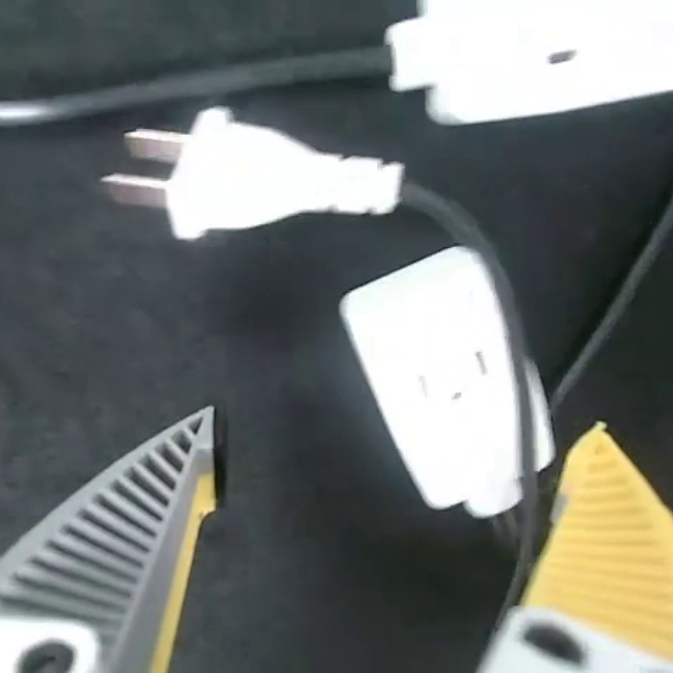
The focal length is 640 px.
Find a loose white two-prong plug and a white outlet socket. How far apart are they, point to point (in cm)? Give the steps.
Loose white two-prong plug: at (244, 174), depth ≈ 11.7 cm
White outlet socket: at (453, 370), depth ≈ 13.1 cm
Difference in the image plane ≈ 5.6 cm
Depth difference = 13.1 - 11.7 = 1.4 cm
Straight-line distance = √(difference in the image plane² + depth difference²) = √(5.6² + 1.4²) = 5.8 cm
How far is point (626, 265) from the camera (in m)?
0.140
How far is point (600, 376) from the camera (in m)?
0.148
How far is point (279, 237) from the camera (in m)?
0.137
